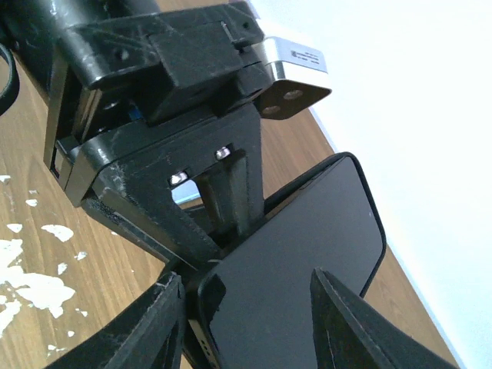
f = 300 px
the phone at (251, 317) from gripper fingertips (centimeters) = 1.8
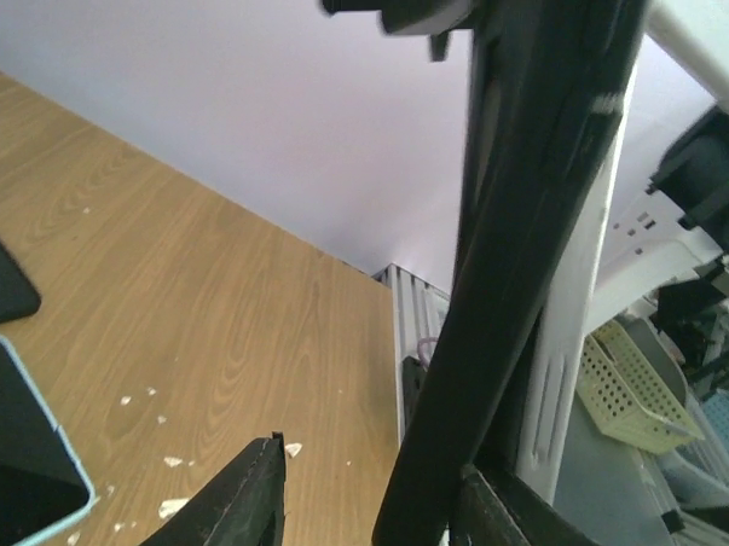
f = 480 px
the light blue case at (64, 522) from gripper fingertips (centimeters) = 28.1
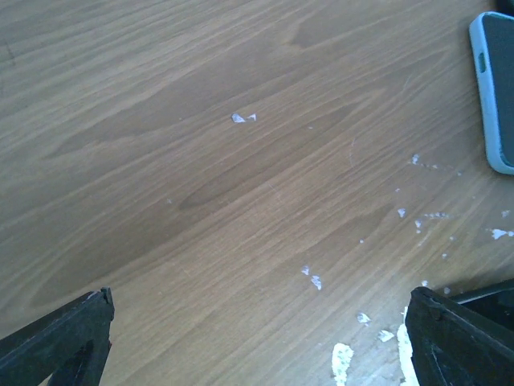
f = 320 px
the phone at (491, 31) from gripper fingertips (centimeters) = 32.9
